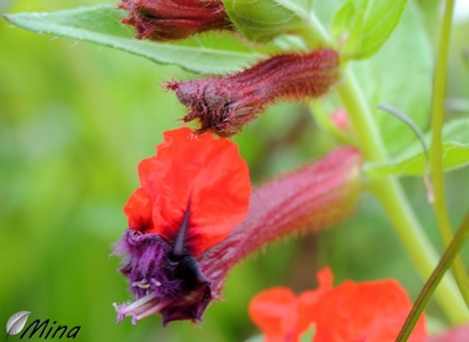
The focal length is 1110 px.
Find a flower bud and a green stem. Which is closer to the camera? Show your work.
Flower bud: at (255, 90), depth ≈ 9.4 cm
Green stem: at (399, 200), depth ≈ 11.6 cm
Depths: 9.4 < 11.6
Answer: flower bud
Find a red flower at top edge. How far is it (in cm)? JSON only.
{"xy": [190, 192], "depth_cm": 9.5}
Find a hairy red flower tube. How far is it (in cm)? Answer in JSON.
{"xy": [213, 220], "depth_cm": 9.5}
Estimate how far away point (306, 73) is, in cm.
10.3
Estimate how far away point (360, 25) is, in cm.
10.7
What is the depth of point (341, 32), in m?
0.109
